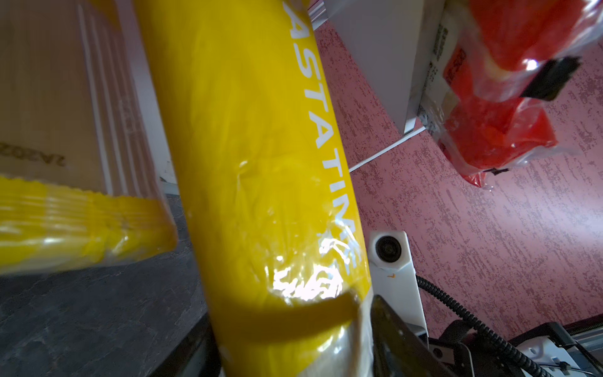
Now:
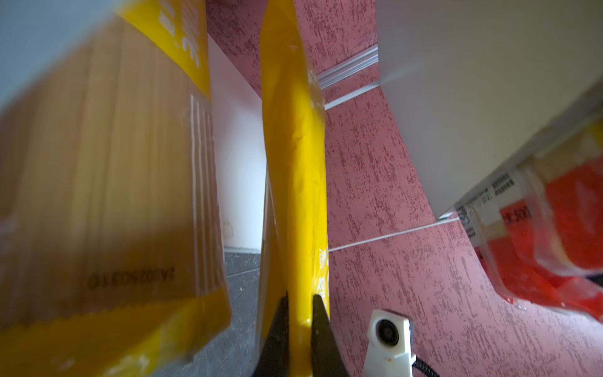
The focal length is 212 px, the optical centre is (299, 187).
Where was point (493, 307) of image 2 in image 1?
[482, 229]
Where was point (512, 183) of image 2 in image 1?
[446, 32]
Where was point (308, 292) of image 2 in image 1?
moved
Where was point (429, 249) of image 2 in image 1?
[415, 189]
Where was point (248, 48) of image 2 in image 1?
hidden
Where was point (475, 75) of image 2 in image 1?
out of view
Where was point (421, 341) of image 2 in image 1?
[422, 278]
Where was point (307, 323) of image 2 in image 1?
moved
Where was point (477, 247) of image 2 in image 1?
[440, 141]
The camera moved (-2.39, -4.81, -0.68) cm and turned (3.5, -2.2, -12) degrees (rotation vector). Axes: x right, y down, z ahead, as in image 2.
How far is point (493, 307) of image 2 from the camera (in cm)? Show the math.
In image 1: (482, 229)
Lens distortion: small, but non-square pixels can throw off triangulation
Depth: about 53.8 cm
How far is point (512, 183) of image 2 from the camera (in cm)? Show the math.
In image 1: (446, 32)
Lens distortion: small, but non-square pixels can throw off triangulation
Depth: about 11.6 cm
